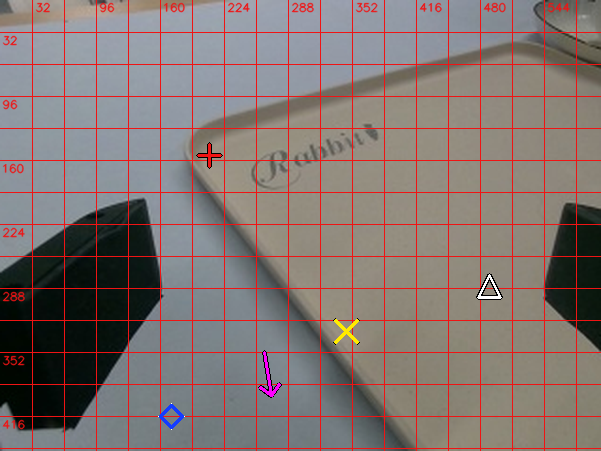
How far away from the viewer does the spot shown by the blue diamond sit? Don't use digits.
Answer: Fourteen centimetres
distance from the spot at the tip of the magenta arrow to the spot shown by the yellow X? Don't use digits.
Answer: Four centimetres
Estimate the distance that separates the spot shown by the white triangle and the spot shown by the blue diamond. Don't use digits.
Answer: Fifteen centimetres
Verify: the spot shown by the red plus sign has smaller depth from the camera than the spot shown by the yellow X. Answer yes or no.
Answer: No
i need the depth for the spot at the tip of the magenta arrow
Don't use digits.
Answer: Fifteen centimetres
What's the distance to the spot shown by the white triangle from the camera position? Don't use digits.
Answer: Nineteen centimetres
